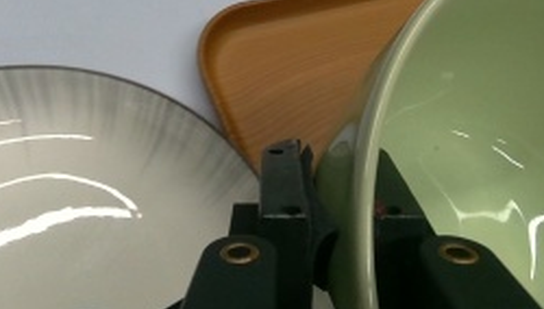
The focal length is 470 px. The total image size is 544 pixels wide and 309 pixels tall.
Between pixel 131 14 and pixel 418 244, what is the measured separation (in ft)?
0.653

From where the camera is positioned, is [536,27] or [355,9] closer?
[536,27]

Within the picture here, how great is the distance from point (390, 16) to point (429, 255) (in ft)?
0.717

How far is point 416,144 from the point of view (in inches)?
6.87

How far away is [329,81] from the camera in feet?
0.778

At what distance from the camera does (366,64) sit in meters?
0.246

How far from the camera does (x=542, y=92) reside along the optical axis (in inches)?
6.59

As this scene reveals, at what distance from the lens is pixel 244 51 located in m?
0.234

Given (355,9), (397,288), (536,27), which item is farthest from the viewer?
(355,9)

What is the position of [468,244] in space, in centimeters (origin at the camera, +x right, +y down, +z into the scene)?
(3.0, 1.4, 7.2)

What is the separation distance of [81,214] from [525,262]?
0.559ft

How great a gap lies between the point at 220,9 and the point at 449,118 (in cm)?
12.9

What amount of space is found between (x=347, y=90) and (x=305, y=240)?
16.7cm

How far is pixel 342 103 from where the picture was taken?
0.765ft

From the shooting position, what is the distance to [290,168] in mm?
99

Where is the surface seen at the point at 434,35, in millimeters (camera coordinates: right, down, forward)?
(49, -36, 141)

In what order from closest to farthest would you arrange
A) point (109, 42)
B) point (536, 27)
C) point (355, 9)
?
point (536, 27), point (109, 42), point (355, 9)

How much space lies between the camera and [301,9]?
0.249 meters

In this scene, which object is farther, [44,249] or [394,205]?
[44,249]

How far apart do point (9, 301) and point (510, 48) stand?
195 millimetres

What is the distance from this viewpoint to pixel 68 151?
0.188 m

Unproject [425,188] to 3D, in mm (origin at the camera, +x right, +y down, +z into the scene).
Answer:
(57, 13, 176)
